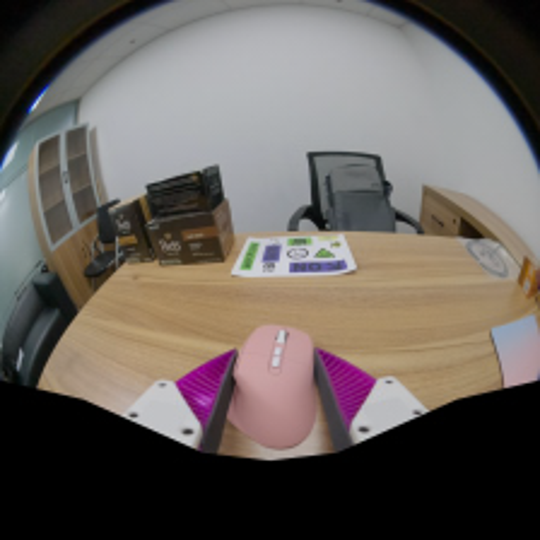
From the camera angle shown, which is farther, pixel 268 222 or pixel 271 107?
pixel 268 222

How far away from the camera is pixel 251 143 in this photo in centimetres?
133.4

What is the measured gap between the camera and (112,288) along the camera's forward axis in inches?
13.96

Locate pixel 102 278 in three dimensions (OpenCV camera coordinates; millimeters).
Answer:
(-1715, 90, 1634)

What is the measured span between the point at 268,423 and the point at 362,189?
39.65 inches

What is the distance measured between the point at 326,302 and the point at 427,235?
1.124 m

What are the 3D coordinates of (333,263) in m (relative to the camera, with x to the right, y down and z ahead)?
(0.104, -0.009, 0.334)

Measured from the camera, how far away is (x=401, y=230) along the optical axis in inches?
59.99

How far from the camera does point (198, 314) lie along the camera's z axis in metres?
0.273

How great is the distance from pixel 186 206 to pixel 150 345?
0.769ft

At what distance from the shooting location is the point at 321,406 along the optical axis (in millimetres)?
155

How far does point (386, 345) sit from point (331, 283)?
0.420 ft

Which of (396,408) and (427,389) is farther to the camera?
(427,389)

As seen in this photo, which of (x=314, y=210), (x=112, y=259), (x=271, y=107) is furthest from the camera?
(x=112, y=259)

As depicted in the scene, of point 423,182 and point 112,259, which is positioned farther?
point 112,259

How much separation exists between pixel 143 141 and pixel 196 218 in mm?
1763

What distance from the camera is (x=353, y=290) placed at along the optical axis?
0.278 m

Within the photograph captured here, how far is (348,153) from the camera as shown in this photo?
969 mm

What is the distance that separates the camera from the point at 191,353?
218 mm

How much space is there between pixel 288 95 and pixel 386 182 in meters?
0.935

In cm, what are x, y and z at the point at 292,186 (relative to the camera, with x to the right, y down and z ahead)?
(16.7, -61.7, 148.4)

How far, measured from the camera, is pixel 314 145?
1.290 meters

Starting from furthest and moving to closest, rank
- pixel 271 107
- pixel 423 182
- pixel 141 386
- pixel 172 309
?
pixel 423 182
pixel 271 107
pixel 172 309
pixel 141 386
